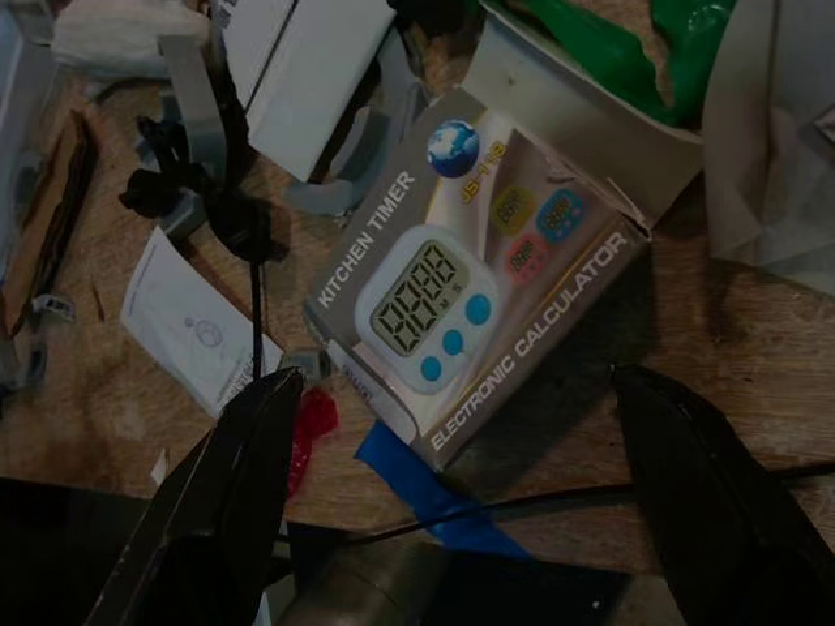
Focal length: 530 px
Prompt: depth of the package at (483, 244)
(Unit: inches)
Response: 4.8 in

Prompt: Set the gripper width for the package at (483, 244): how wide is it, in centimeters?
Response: 7.5 cm

